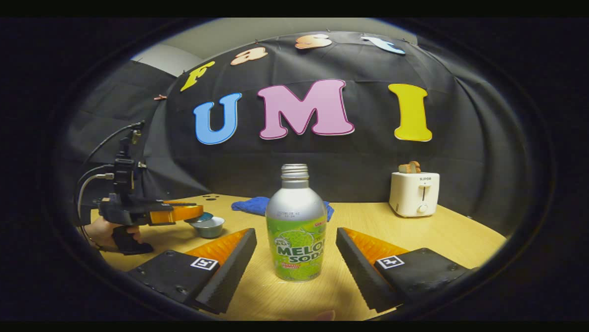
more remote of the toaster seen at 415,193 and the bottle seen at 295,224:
the toaster
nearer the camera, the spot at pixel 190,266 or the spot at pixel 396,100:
the spot at pixel 190,266
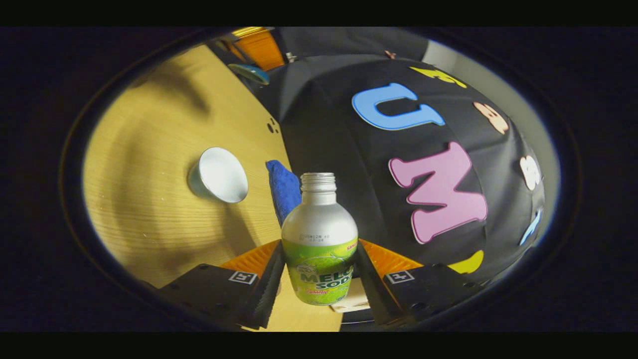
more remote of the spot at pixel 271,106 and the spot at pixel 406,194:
the spot at pixel 271,106
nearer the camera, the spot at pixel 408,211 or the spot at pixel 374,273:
the spot at pixel 374,273
